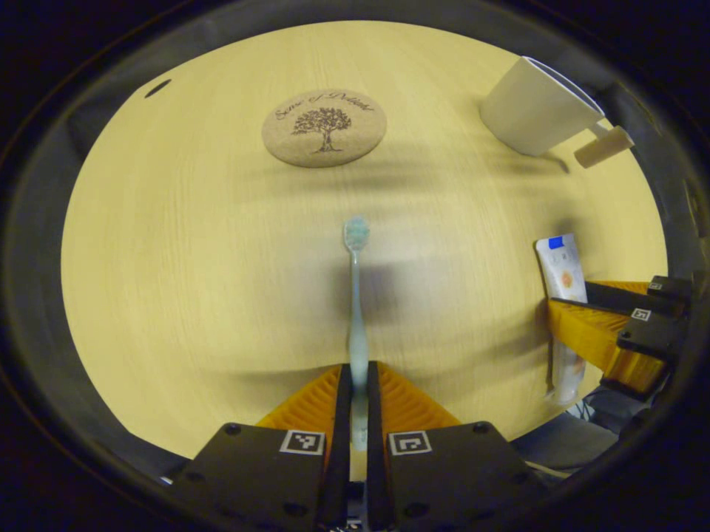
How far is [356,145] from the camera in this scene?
143 mm

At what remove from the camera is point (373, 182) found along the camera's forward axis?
0.468 feet

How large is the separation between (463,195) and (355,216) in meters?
0.077

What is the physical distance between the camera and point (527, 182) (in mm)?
144

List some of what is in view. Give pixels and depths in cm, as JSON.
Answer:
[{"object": "toothbrush", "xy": [356, 296], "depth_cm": 13.4}, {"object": "wooden desktop", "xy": [197, 281], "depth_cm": 13.6}]

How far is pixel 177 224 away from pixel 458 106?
264 mm

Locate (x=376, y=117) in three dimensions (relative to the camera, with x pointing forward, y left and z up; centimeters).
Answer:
(14.5, -1.5, 12.9)

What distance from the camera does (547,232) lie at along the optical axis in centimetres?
14.1

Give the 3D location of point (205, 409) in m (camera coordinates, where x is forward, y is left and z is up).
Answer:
(0.125, 0.122, -0.131)

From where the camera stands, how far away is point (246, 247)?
13.8 cm

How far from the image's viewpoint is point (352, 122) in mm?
145

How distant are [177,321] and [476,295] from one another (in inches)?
8.31

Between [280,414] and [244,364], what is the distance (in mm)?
64

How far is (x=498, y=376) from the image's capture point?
0.131 metres

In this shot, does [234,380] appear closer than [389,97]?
Yes

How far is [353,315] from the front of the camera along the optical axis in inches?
5.24
